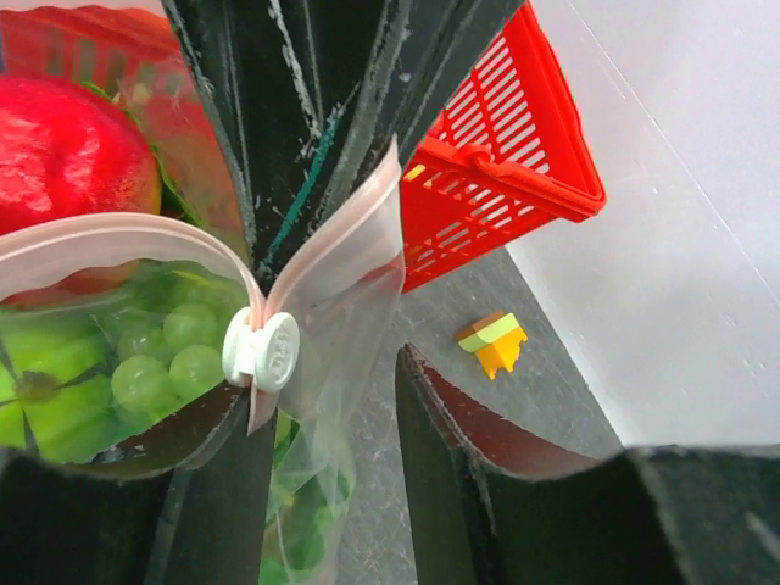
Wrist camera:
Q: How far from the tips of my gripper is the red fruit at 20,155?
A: Roughly 10.3 cm.
